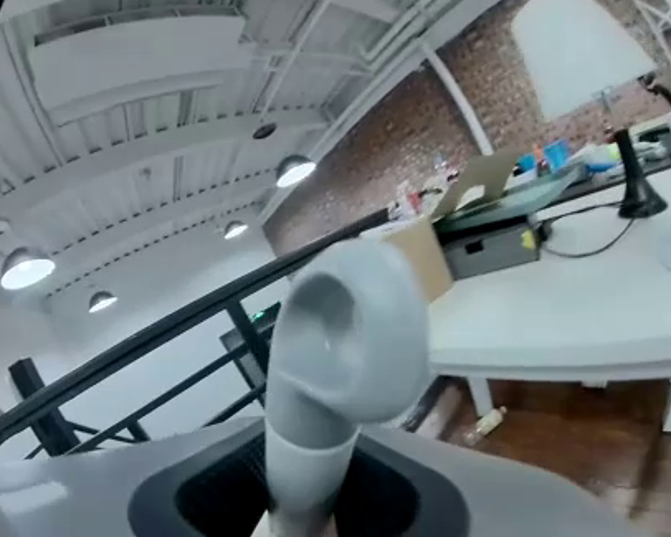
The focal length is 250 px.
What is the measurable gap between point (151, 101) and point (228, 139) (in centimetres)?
103.8

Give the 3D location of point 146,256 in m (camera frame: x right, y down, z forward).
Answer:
(-4.344, -0.354, 4.839)

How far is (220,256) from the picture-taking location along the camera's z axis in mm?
5966

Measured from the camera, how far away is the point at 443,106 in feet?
8.869

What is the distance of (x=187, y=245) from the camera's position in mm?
5498

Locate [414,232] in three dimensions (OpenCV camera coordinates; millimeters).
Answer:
(134, -63, 424)

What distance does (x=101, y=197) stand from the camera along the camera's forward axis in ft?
8.236

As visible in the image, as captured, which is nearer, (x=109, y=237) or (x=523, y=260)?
(x=523, y=260)

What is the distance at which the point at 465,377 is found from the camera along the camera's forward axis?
1234mm

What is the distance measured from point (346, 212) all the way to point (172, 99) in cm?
322.1

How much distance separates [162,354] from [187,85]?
526.9 cm

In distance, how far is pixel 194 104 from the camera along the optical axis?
2271 mm

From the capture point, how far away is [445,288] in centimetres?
43.6

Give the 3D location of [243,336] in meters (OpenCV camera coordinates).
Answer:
(-0.345, 0.254, 0.876)

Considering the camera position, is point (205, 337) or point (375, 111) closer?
point (375, 111)

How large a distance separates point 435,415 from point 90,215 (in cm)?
458.4

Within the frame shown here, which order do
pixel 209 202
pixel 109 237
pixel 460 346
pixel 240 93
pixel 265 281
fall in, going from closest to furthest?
pixel 460 346, pixel 265 281, pixel 240 93, pixel 109 237, pixel 209 202

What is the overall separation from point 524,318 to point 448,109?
10.921ft

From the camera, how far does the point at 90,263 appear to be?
3.738 m

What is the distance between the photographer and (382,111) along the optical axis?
3268 millimetres

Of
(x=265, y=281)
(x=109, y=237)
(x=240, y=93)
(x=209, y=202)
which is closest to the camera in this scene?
(x=265, y=281)

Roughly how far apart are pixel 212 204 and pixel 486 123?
4.489 m

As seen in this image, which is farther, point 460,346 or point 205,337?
point 205,337
